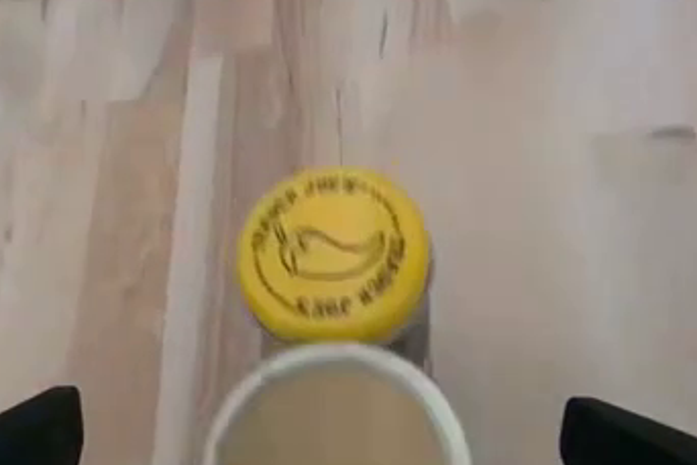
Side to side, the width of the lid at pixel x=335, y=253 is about 4.7 cm.
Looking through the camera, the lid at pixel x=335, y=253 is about 16.0 cm away.
